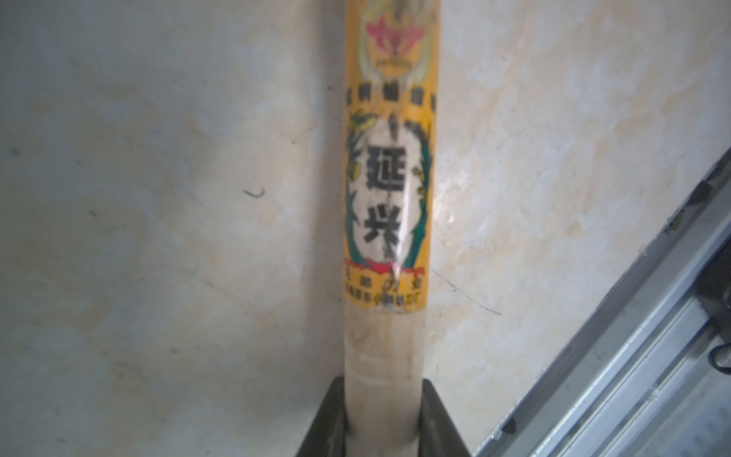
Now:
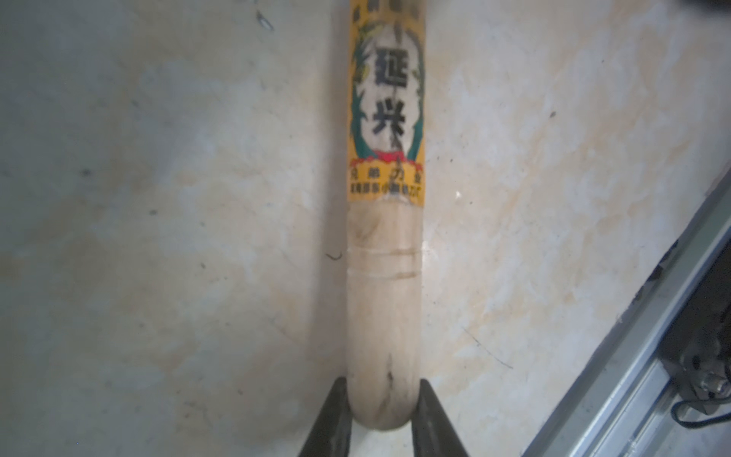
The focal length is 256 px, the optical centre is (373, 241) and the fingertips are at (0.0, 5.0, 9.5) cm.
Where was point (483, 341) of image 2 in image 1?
[461, 285]
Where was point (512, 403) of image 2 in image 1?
[502, 352]
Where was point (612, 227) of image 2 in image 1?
[637, 132]
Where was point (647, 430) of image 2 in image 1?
[674, 377]
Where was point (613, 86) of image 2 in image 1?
out of view
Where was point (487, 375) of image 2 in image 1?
[469, 323]
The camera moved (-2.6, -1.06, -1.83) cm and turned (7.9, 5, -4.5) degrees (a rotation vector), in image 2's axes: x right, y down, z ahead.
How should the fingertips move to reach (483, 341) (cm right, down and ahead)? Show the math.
In image 1: (461, 285)
Lens distortion: small
Without the rotation = (461, 285) rotated by (-7.9, -5, 4.5) degrees = (434, 327)
Shift in x = 434 − 483 = -49 px
Pixels from centre = 434 − 373 = 61 px
Depth = (focal length × move right − pixels from centre × move ahead) / shift = (256 × (-2.6) − 61 × (-1.83)) / (-49) = (-665.6 − (-111.63)) / (-49) = -553.97 / (-49) = 11.3 cm
Right of the camera ≈ 4.8 cm
Down from the camera ≈ 4.1 cm
Offset = (right, down, depth) − fingertips = (4.8, 4.1, 11.3) − (0.0, 5.0, 9.5) = (4.8, -0.9, 1.8) cm
Between the fingers? no
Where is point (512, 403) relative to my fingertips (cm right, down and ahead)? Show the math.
In image 1: (502, 352)
Lens distortion: small
Without the rotation = (502, 352) rotated by (-7.9, -5, 4.5) degrees = (473, 401)
Shift in x = 473 − 512 = -39 px
Pixels from centre = 473 − 373 = 100 px
Depth = (focal length × move right − pixels from centre × move ahead) / shift = (256 × (-2.6) − 100 × (-1.83)) / (-39) = (-665.6 − (-183)) / (-39) = -482.6 / (-39) = 12.4 cm
Right of the camera ≈ 6.7 cm
Down from the camera ≈ 7.3 cm
Offset = (right, down, depth) − fingertips = (6.7, 7.3, 12.4) − (0.0, 5.0, 9.5) = (6.7, 2.3, 2.9) cm
Between the fingers? no
